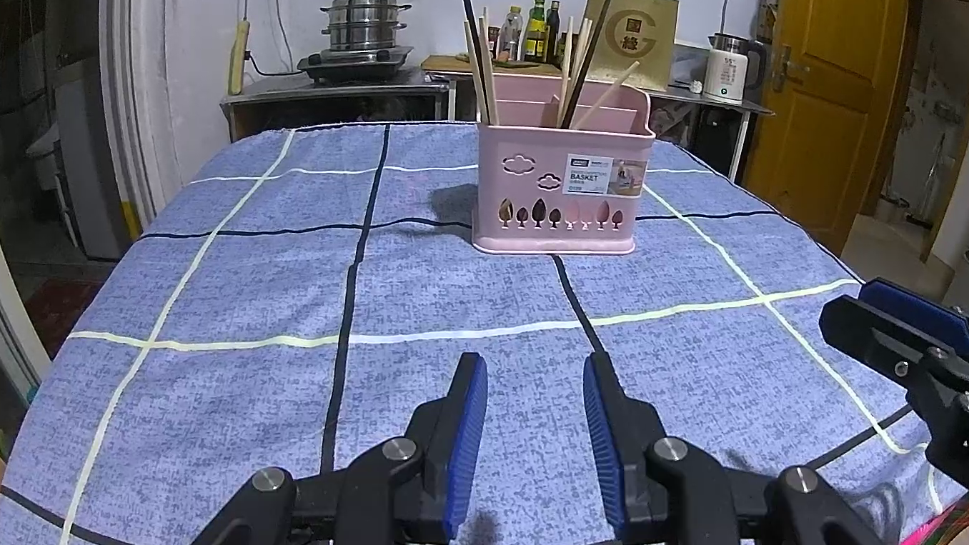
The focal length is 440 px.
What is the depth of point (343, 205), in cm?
41.7
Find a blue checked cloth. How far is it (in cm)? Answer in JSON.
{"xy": [196, 372], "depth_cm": 20.5}
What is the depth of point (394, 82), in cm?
117.6
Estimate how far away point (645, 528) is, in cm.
6.4
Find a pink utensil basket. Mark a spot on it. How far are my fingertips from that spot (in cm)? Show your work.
Where the fingertips would meet: pixel (537, 366), depth ≈ 13.1 cm
Pink utensil basket: pixel (553, 188), depth ≈ 35.6 cm
Ahead = object depth - fingertip depth = 35.6 - 13.1 = 22.5 cm
Right of the fingertips ≈ 1.2 cm
Down from the fingertips ≈ -8.6 cm
Straight-line distance = √(ahead² + right² + down²) = √(22.5² + 1.2² + (-8.6)²) = 24.1 cm
